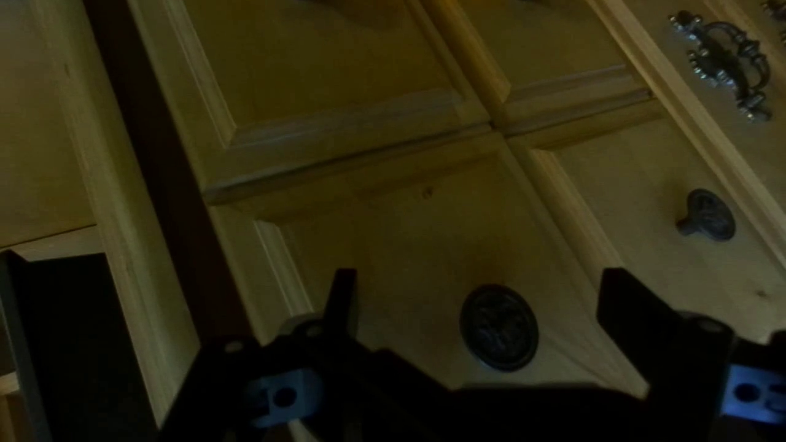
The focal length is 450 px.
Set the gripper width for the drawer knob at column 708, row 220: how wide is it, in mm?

26

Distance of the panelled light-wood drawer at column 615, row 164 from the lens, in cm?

25.3

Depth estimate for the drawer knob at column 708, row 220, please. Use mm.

235

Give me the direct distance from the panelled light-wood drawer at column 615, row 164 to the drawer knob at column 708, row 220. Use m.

0.053

